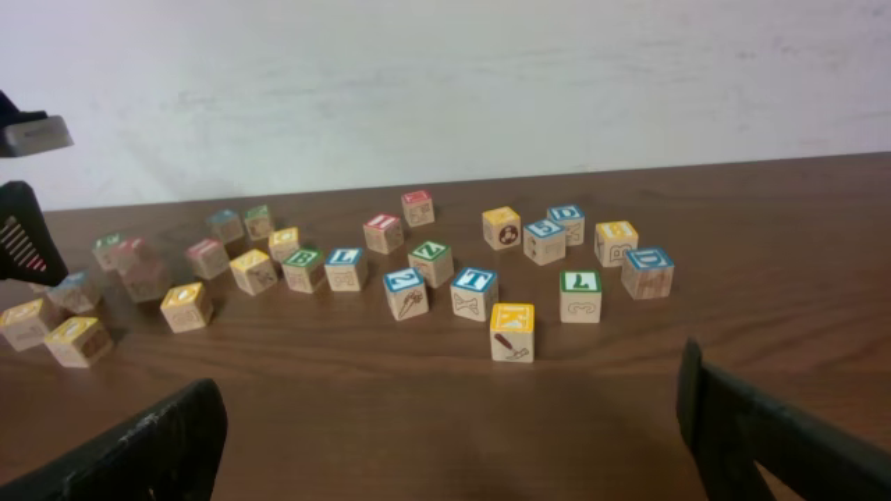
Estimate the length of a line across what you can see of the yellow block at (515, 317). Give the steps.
Physical size: about 2.9 cm
Endpoints: (492, 317), (533, 317)
Apparent size = 533 - 492 = 41 px
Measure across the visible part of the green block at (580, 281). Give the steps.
Physical size: about 2.9 cm
Endpoints: (561, 281), (600, 281)
Apparent size = 600 - 561 = 39 px
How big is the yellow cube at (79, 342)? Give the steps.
Physical size: about 4.3 cm
Endpoints: (64, 322), (94, 362)
Apparent size = sqrt((94 - 64)^2 + (362 - 322)^2) = 50 px
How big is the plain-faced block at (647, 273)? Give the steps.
Physical size: about 4.1 cm
Endpoints: (647, 248), (647, 298)
Apparent size = 298 - 248 = 50 px
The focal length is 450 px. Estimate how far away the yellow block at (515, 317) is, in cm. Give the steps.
Depth = focal length * physical size / apparent size = 450 * 2.9 / 41 = 31.8 cm
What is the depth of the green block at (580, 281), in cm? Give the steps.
Depth = focal length * physical size / apparent size = 450 * 2.9 / 39 = 33.5 cm
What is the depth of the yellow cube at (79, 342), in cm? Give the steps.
Depth = focal length * physical size / apparent size = 450 * 4.3 / 50 = 38.7 cm
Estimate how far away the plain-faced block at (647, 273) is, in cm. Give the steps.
Depth = focal length * physical size / apparent size = 450 * 4.1 / 50 = 36.9 cm
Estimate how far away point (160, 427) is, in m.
0.075
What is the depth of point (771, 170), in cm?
53.6
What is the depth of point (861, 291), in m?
0.345
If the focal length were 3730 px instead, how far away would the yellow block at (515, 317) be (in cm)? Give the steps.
Depth = focal length * physical size / apparent size = 3730 * 2.9 / 41 = 263.8 cm
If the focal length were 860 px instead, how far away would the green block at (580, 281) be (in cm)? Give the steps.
Depth = focal length * physical size / apparent size = 860 * 2.9 / 39 = 63.9 cm
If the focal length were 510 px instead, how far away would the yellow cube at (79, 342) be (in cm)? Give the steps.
Depth = focal length * physical size / apparent size = 510 * 4.3 / 50 = 43.9 cm
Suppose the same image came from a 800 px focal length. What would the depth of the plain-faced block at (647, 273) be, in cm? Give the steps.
Depth = focal length * physical size / apparent size = 800 * 4.1 / 50 = 65.6 cm
